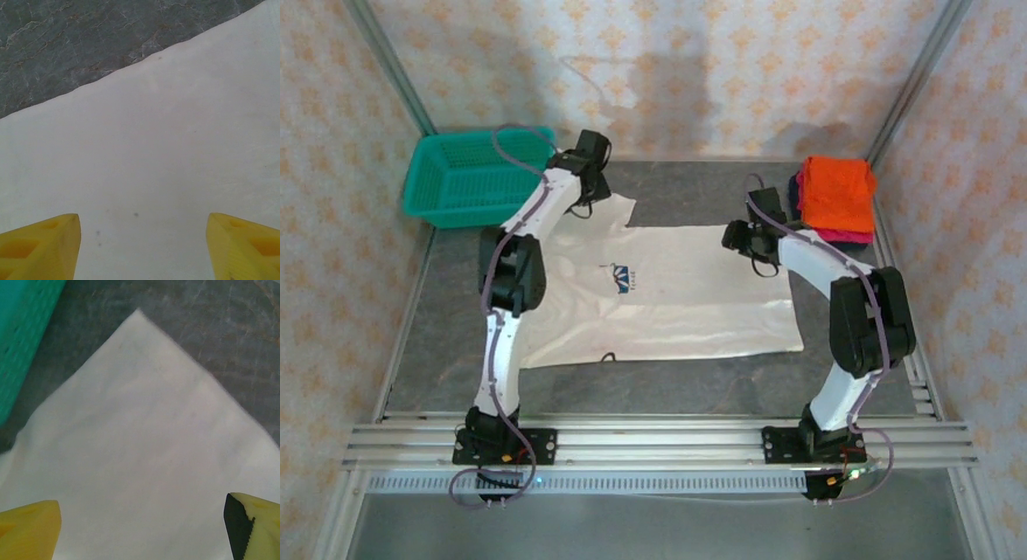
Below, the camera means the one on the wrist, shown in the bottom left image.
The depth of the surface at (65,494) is 16.9 cm.
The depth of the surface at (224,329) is 18.9 cm.
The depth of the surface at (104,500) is 17.0 cm.
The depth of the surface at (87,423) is 17.5 cm.
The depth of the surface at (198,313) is 18.9 cm.
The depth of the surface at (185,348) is 18.6 cm.
